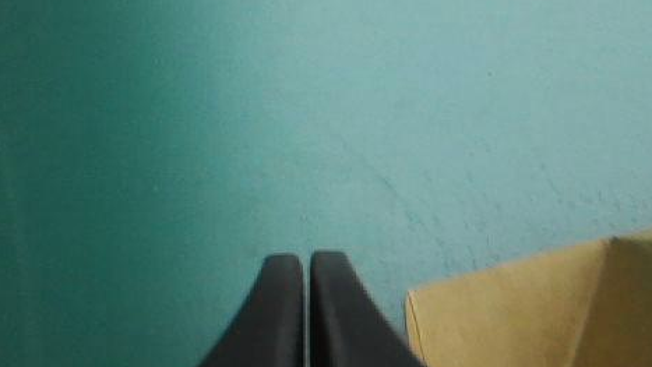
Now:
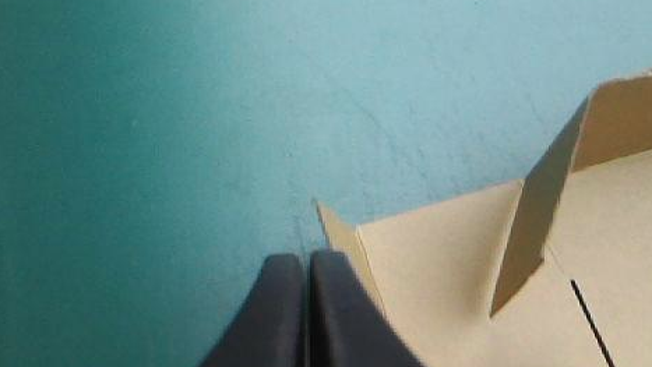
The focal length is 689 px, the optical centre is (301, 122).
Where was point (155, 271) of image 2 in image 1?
[171, 338]
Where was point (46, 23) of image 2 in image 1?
[73, 90]
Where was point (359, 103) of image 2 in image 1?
[375, 171]
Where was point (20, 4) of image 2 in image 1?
[49, 73]
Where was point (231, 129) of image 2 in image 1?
[249, 194]
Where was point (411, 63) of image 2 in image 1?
[426, 131]
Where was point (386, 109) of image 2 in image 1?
[402, 177]
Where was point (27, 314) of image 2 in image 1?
out of view
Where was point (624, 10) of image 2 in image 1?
[637, 82]
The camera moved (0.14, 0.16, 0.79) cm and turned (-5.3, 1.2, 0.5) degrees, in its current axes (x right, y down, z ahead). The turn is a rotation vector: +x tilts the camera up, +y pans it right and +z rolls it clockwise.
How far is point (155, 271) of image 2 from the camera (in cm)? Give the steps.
Match in image 1: (171, 338)
Lens distortion: small
With the camera's turn undone = (171, 338) rotated by (5.3, -1.2, -0.5) degrees = (161, 272)
Shift in x = 161 - 155 = 6 px, too small to triangulate
Estimated depth ≈ 35.7 cm
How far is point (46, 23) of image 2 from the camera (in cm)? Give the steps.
Match in image 1: (73, 90)
Lens distortion: small
With the camera's turn undone = (73, 90) rotated by (5.3, -1.2, -0.5) degrees = (54, 27)
Shift in x = 54 - 46 = 8 px, too small to triangulate
Estimated depth ≈ 42.0 cm
